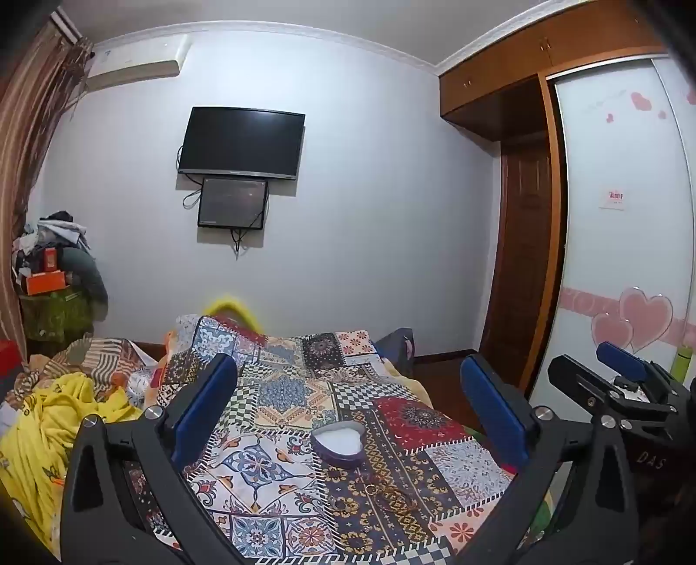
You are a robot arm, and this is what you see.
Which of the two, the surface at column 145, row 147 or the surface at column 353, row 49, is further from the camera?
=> The surface at column 353, row 49
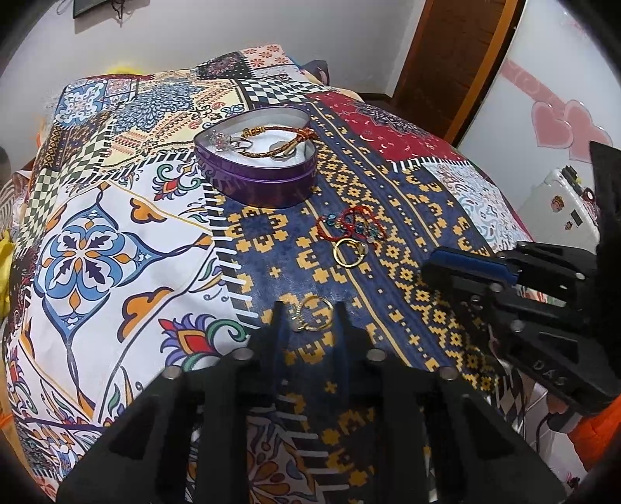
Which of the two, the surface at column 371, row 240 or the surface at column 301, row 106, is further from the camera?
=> The surface at column 301, row 106
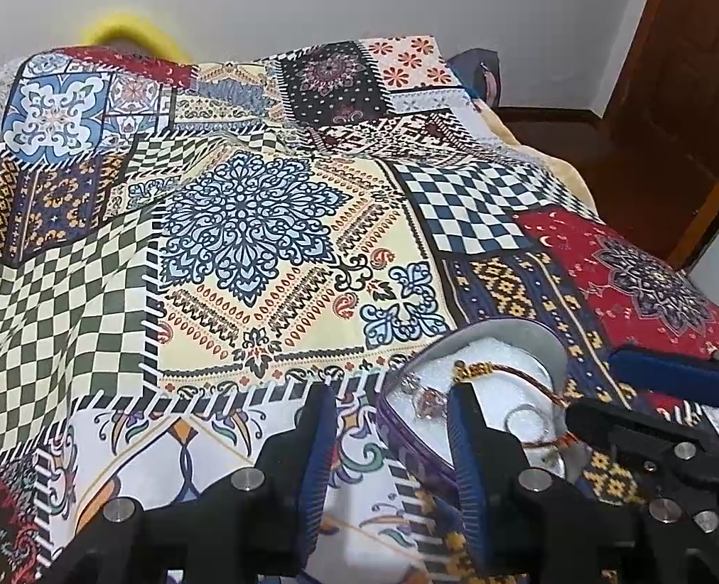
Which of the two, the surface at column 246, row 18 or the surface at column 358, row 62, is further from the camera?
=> The surface at column 246, row 18
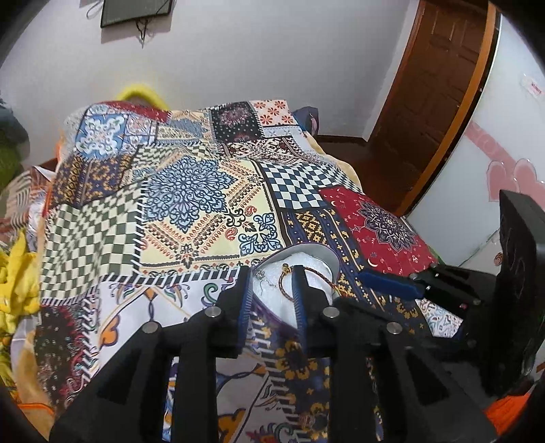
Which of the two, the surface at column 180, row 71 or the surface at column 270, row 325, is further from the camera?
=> The surface at column 180, row 71
